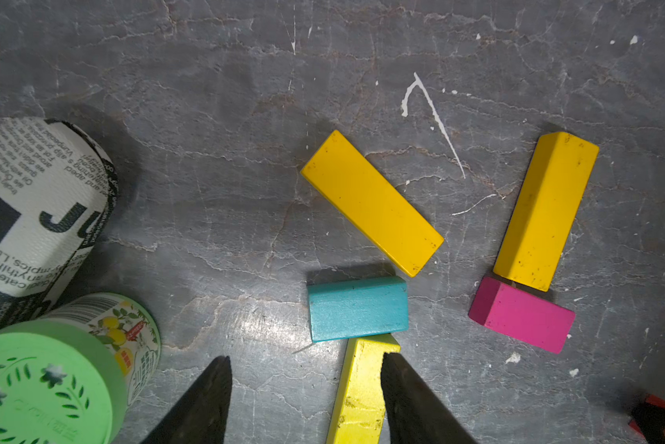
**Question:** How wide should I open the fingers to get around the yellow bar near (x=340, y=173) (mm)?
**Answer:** 31 mm.

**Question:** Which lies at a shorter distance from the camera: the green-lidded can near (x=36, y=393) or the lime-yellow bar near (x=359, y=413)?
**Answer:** The green-lidded can.

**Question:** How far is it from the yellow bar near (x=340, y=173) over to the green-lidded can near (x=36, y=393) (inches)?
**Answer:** 6.6 in.

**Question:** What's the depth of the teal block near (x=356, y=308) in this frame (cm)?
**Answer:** 15.9 cm.

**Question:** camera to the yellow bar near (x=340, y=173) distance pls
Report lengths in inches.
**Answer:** 5.9 in.

